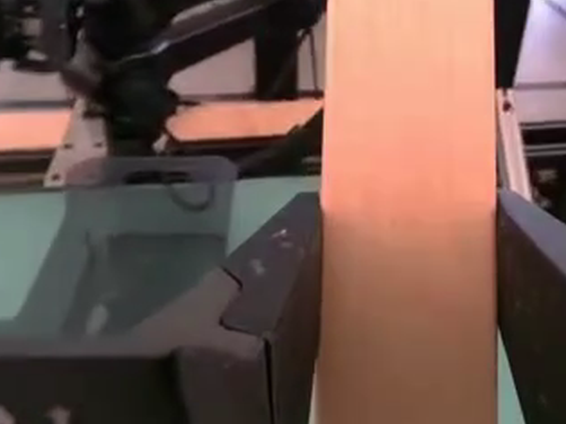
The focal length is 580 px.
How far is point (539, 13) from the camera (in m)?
3.489
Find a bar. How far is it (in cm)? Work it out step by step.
Pixel: (406, 53)
Edge pixels: (324, 122), (495, 122)
Size in the image = 495 - 324 = 171 px
Physical size ≈ 3.0 cm
Depth = focal length * physical size / size in the image = 580 * 3.0 / 171 = 10.2 cm
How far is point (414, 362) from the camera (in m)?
0.092
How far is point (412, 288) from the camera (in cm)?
9.4
